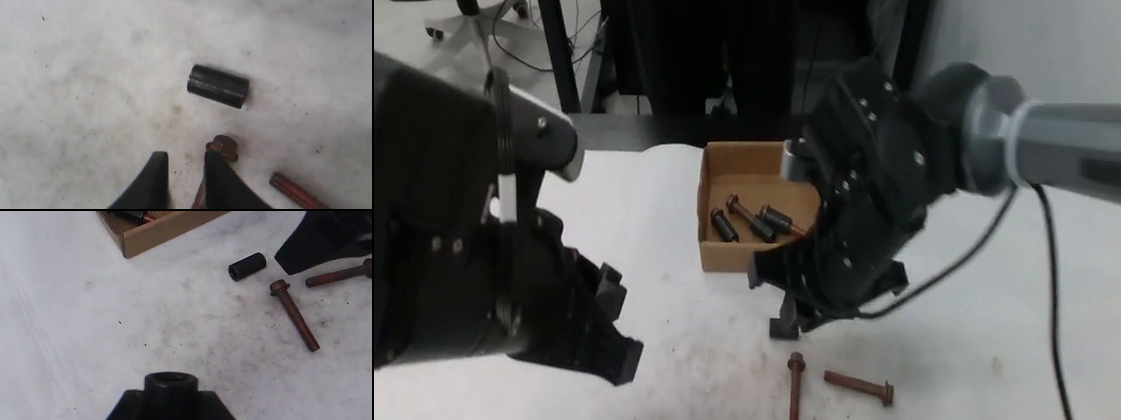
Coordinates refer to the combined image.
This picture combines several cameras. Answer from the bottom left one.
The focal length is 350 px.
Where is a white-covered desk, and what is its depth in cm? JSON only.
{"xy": [42, 347], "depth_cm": 32.1}
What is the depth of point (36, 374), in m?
0.310
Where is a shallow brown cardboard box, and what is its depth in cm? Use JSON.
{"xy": [177, 224], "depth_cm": 35.4}
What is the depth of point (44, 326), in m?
0.330
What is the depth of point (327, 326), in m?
0.334
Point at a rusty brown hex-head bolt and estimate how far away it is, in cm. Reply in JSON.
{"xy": [293, 314], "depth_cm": 32.9}
